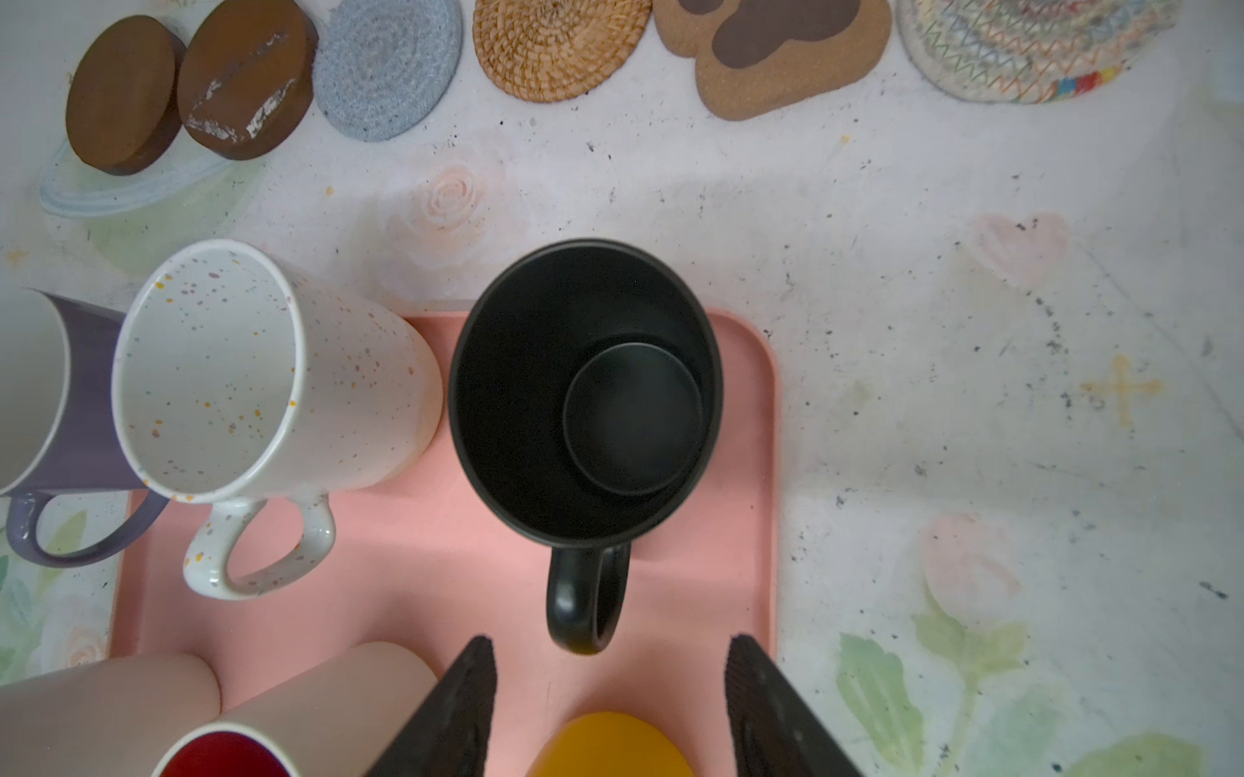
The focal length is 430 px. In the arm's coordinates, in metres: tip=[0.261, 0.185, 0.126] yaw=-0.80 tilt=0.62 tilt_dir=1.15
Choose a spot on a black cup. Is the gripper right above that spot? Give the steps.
Black cup: at (585, 376)
Spot straight below the gripper: (665, 551)
Gap right in the picture: about -0.039 m
Gap up in the picture: about 0.079 m
Picture right, in the arm's axes = (cos(yaw), sin(yaw)) = (cos(-0.80), sin(-0.80)) = (0.697, -0.717)
Picture up, in the arm's axes = (-sin(yaw), cos(yaw)) = (0.717, 0.697)
Move = gap right * picture right + gap up * picture up = -0.039 * (0.697, -0.717) + 0.079 * (0.717, 0.697) = (0.029, 0.083) m
New position = tip + move = (0.261, 0.185) + (0.029, 0.083) = (0.290, 0.268) m
Distance to move = sqrt(0.029^2 + 0.083^2) = 0.088 m
Lined up (within 0.02 m)? 0.088 >= 0.02, so no
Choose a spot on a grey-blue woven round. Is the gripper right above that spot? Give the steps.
Grey-blue woven round: at (391, 46)
Spot straight below the gripper: (665, 551)
Gap right in the picture: about -0.164 m
Gap up in the picture: about 0.276 m
Picture right, in the arm's axes = (cos(yaw), sin(yaw)) = (cos(-0.80), sin(-0.80)) = (0.697, -0.717)
Picture up, in the arm's axes = (-sin(yaw), cos(yaw)) = (0.717, 0.697)
Move = gap right * picture right + gap up * picture up = -0.164 * (0.697, -0.717) + 0.276 * (0.717, 0.697) = (0.084, 0.310) m
New position = tip + move = (0.261, 0.185) + (0.084, 0.310) = (0.345, 0.495) m
Distance to move = sqrt(0.084^2 + 0.310^2) = 0.321 m
Lined up (within 0.02 m)? 0.321 >= 0.02, so no
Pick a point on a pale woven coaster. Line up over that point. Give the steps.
Pale woven coaster: at (551, 46)
Spot straight below the gripper: (665, 551)
Gap right in the picture: about -0.060 m
Gap up in the picture: about 0.255 m
Picture right, in the arm's axes = (cos(yaw), sin(yaw)) = (cos(-0.80), sin(-0.80)) = (0.697, -0.717)
Picture up, in the arm's axes = (-sin(yaw), cos(yaw)) = (0.717, 0.697)
Move = gap right * picture right + gap up * picture up = -0.060 * (0.697, -0.717) + 0.255 * (0.717, 0.697) = (0.141, 0.221) m
New position = tip + move = (0.261, 0.185) + (0.141, 0.221) = (0.402, 0.406) m
Distance to move = sqrt(0.141^2 + 0.221^2) = 0.262 m
Already lined up (within 0.02 m)? 0.262 >= 0.02, so no
